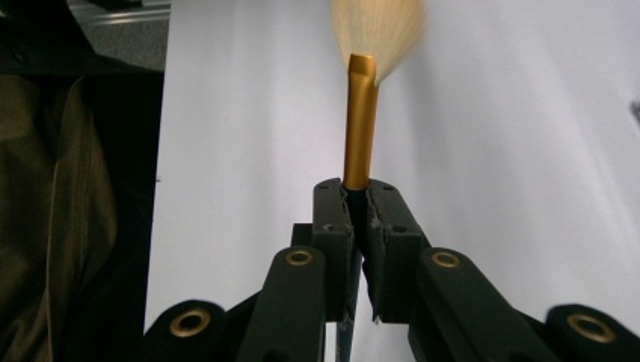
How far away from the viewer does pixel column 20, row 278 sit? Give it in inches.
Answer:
9.7in
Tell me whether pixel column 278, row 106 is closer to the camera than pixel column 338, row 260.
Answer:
nope
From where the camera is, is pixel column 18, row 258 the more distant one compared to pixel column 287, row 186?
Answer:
yep
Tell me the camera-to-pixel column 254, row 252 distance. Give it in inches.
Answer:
7.4in
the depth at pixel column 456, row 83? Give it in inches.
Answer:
8.7in
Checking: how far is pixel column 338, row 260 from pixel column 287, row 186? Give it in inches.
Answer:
5.2in
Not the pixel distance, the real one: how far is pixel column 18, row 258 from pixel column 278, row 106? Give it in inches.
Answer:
8.9in
